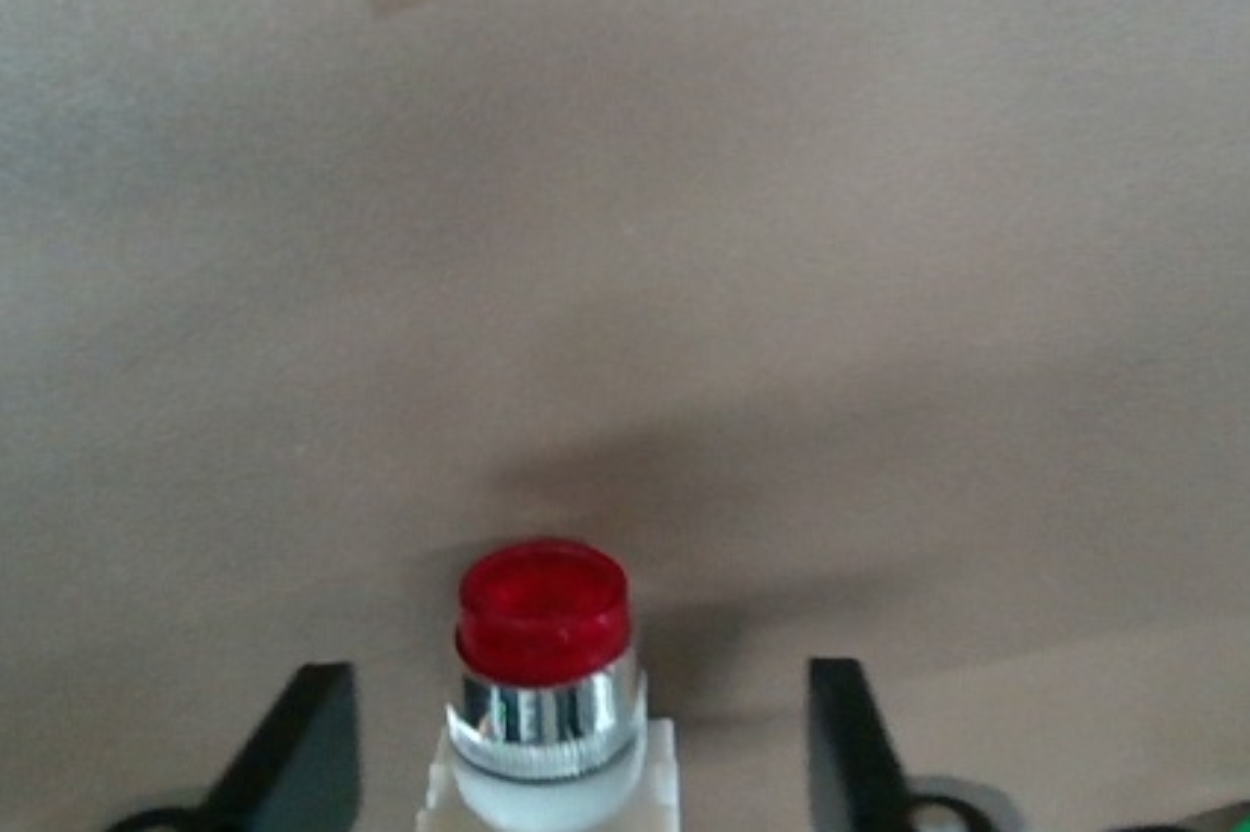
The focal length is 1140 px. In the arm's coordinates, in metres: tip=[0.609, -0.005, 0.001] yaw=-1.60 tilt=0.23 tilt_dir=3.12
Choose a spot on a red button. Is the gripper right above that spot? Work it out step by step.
Red button: at (545, 621)
Spot straight below the gripper: (584, 714)
Error right in the picture ≈ -0.004 m
Error up in the picture ≈ 0.022 m
Picture right, in the arm's axes = (cos(yaw), sin(yaw)) = (cos(-1.60), sin(-1.60)) = (-0.029, -1.000)
Picture up, in the arm's axes = (-sin(yaw), cos(yaw)) = (1.000, -0.029)
Move = error right * picture right + error up * picture up = -0.004 * (-0.029, -1.000) + 0.022 * (1.000, -0.029) = (0.022, 0.003) m
Goal = tip + move = (0.609, -0.005) + (0.022, 0.003) = (0.631, -0.002) m
Distance to move = sqrt(0.022^2 + 0.003^2) = 0.022 m
Lined up (within 0.02 m)? 0.022 >= 0.02, so no
